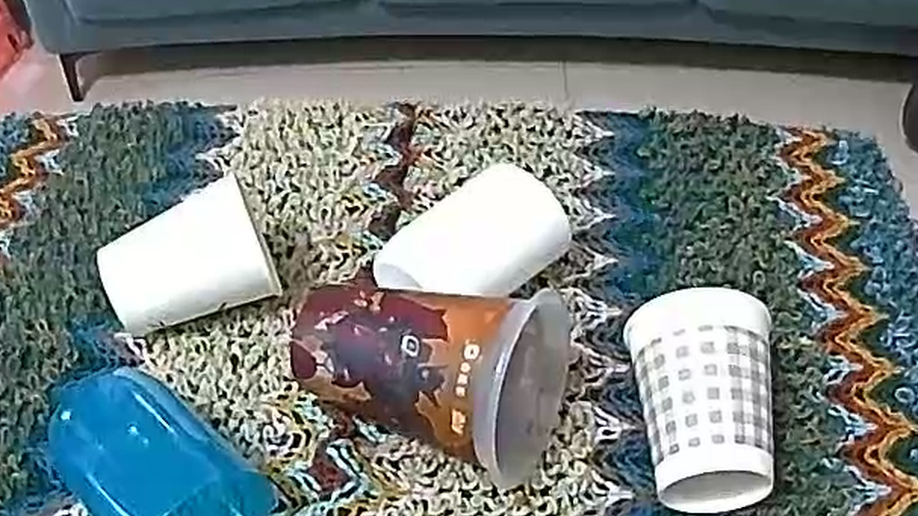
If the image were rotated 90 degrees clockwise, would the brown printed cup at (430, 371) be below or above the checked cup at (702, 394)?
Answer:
above
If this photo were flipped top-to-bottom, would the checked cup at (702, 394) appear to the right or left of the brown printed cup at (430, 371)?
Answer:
right
